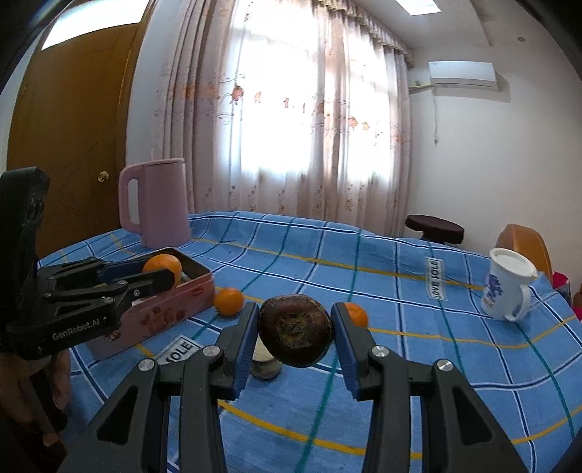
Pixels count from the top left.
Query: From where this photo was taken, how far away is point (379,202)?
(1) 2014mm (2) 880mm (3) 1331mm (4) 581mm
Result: (1) 2014mm
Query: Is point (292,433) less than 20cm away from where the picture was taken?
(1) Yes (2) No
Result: (1) Yes
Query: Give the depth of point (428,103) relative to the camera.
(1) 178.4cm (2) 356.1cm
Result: (1) 178.4cm
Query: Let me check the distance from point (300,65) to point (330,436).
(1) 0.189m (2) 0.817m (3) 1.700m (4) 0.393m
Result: (3) 1.700m
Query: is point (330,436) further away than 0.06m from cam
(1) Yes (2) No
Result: (1) Yes
